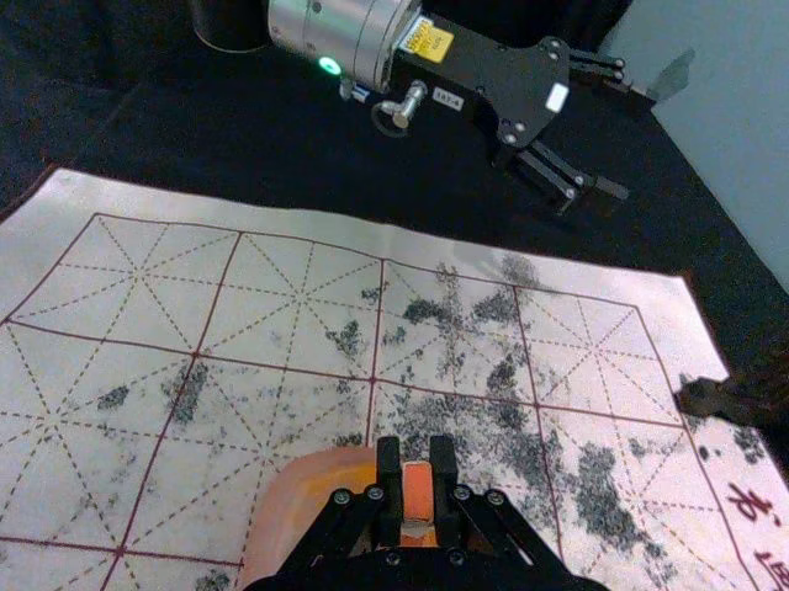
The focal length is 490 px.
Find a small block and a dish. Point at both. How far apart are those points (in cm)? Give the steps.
Small block: pixel (419, 496), depth ≈ 15.0 cm
Dish: pixel (286, 496), depth ≈ 21.6 cm
Difference in the image plane ≈ 6.2 cm
Depth difference = 21.6 − 15.0 = 6.6 cm
Total distance = √(difference in the image plane² + depth difference²) = √(6.2² + 6.6²) = 9.1 cm
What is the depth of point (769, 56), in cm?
47.5
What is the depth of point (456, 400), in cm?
28.0
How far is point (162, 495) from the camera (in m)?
0.216
